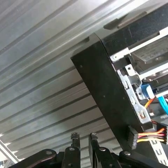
(1) Kindly provide the distance between the spot at column 28, row 27 and the ridged metal table seen at column 13, row 70.
Solution: 113 millimeters
(2) If I'm looking through this camera, how far away is the spot at column 104, row 68?
Solution: 147 millimeters
(3) Checking: how far is the loose power connector seen at column 149, row 135 from the open computer case seen at column 108, row 88?
Solution: 84 millimeters
(4) Work out how far the loose power connector seen at column 149, row 135 is from the camera's viewpoint.
Solution: 176 millimeters
(5) Give the depth of the spot at column 103, row 25 relative to the camera.
Solution: 293 millimeters
